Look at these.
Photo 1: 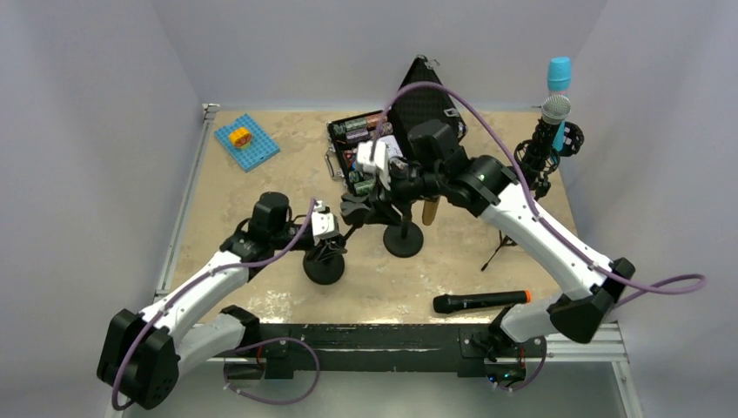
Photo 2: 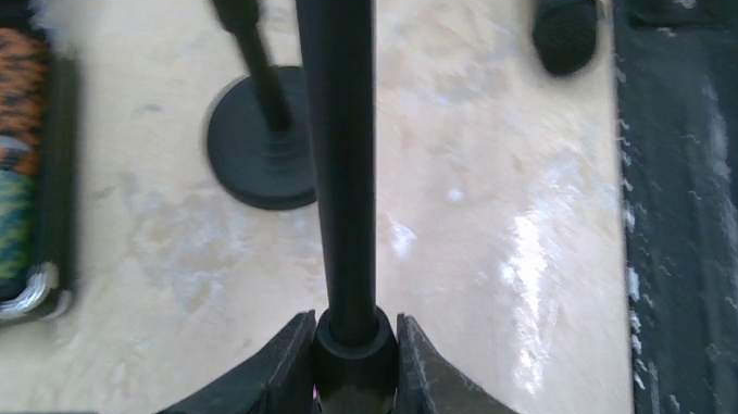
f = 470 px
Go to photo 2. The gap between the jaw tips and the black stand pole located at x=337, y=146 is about 8.0 cm.
